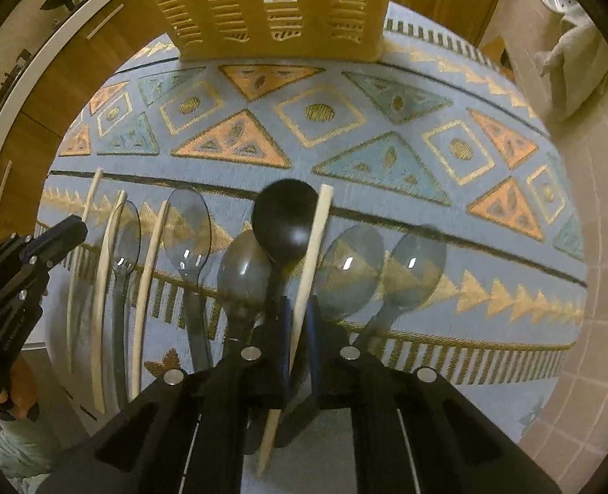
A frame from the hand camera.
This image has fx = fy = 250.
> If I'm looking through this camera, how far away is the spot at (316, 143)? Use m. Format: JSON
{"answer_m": 0.146}
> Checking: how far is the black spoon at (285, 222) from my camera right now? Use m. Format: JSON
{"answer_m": 0.130}
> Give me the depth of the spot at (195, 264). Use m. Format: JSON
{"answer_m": 0.142}
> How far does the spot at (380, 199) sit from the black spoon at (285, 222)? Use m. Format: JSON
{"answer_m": 0.058}
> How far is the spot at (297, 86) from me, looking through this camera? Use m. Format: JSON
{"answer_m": 0.153}
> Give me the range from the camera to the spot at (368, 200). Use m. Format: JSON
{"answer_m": 0.140}
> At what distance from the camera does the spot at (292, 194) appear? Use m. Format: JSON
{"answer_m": 0.133}
